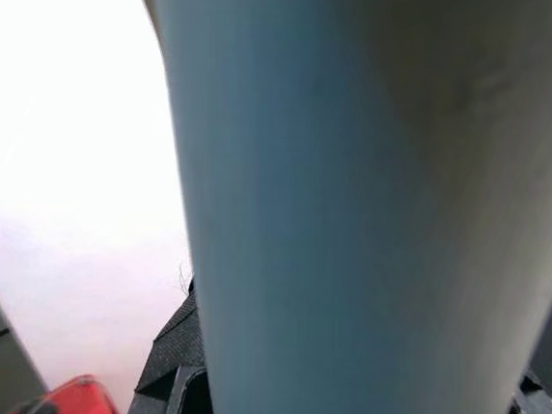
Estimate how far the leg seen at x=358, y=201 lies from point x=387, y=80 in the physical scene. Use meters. They're about 0.014 m apart.
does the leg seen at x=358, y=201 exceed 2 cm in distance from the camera Yes
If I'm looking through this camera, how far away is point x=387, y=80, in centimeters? 4.4 cm from the camera.
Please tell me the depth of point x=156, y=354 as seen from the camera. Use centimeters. 6.9 cm from the camera.
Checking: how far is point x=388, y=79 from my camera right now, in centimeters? The camera is 4.4 cm from point x=388, y=79.
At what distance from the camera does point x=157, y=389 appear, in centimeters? Estimated at 6.5 cm.
